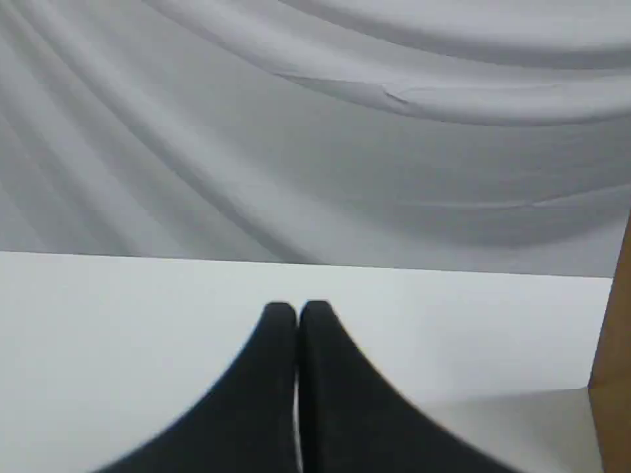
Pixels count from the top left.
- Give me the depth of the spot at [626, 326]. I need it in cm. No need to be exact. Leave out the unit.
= 45
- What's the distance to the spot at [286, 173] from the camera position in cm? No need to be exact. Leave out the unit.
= 117
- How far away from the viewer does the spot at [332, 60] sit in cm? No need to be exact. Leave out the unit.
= 109
